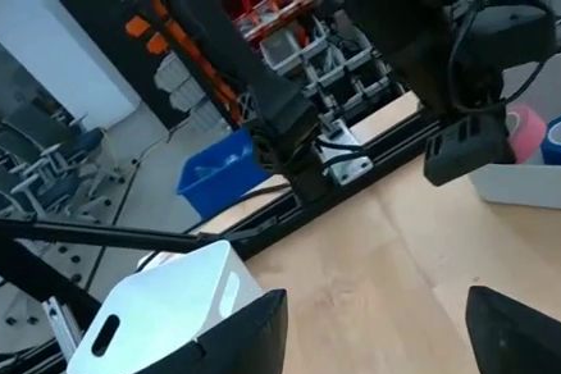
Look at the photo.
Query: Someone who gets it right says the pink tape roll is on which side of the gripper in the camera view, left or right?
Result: right
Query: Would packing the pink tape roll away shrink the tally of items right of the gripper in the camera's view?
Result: yes
